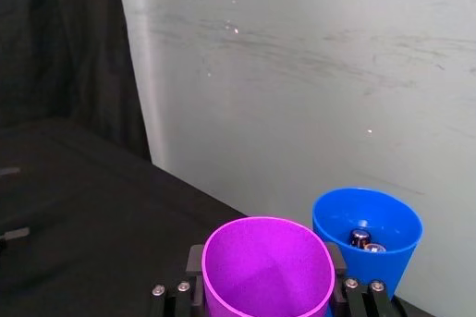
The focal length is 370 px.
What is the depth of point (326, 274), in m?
0.15
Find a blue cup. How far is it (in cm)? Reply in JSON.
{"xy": [342, 211], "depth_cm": 24.4}
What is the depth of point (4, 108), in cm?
77.2
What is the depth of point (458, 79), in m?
0.54
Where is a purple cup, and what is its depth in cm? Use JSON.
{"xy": [266, 266], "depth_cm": 17.0}
